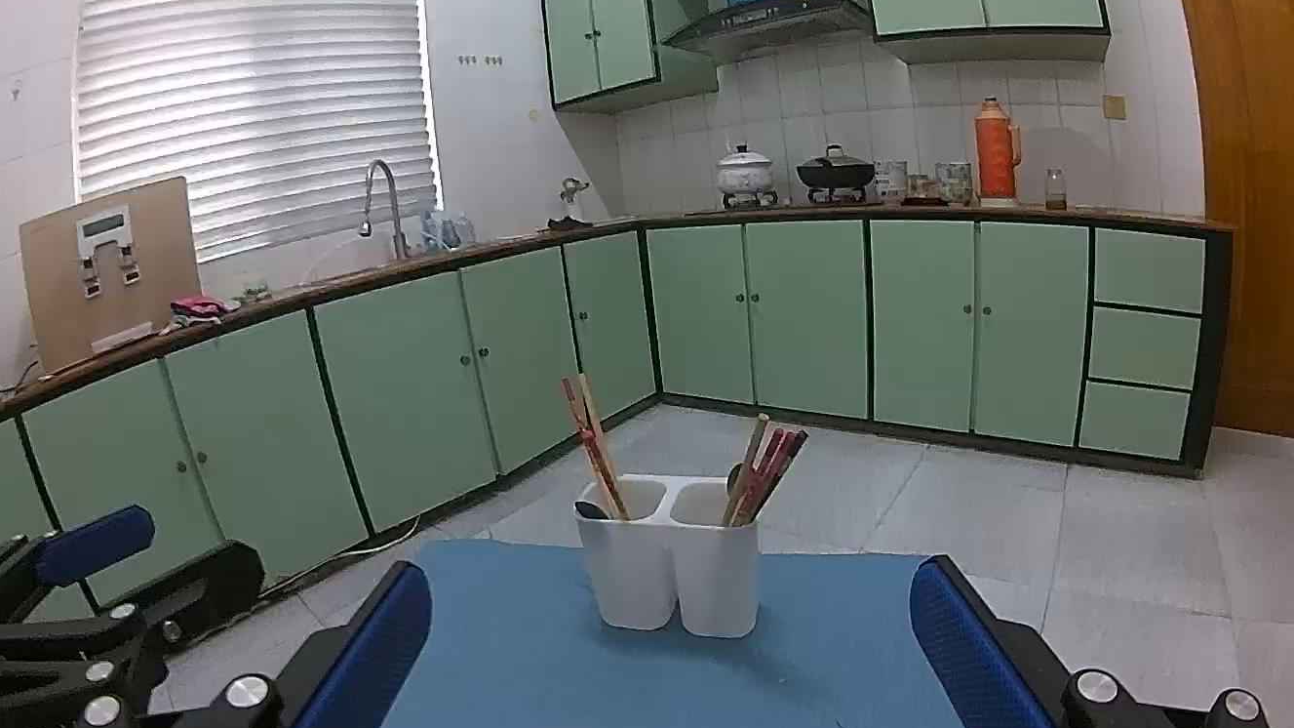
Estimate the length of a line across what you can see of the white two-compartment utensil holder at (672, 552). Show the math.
True size ≈ 14.2 cm
Opposite edges: (584, 556), (757, 556)
Size in pixels = 757 − 584 = 173 px
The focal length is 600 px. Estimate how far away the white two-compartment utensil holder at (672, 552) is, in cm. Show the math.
Distance = focal length × true size ÷ size in pixels = 600 × 14.2 ÷ 173 = 49.2 cm
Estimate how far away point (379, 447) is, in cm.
156.3
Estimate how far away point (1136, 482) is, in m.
1.41
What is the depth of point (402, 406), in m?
1.60
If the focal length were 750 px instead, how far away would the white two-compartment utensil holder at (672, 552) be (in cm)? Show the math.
Distance = focal length × true size ÷ size in pixels = 750 × 14.2 ÷ 173 = 61.6 cm
